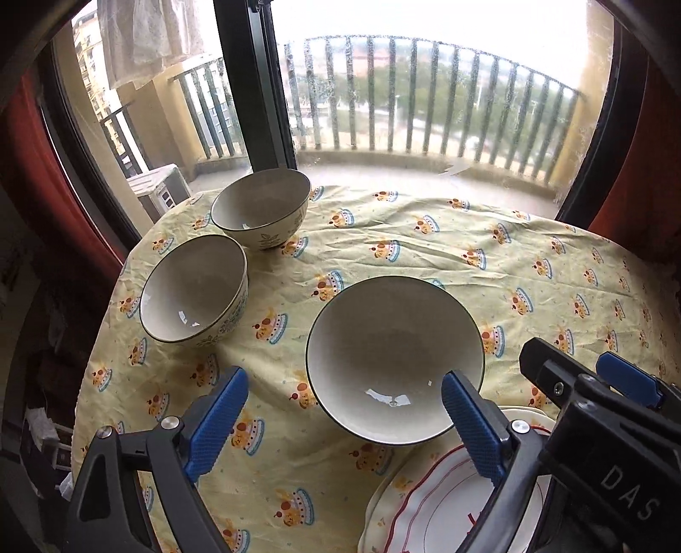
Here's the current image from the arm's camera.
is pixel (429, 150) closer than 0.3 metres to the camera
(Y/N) N.
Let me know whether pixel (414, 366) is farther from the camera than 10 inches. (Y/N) N.
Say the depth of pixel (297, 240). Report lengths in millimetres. 336 millimetres.
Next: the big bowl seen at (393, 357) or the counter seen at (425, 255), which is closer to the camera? The big bowl.
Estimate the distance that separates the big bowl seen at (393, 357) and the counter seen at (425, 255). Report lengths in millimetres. 154 millimetres.
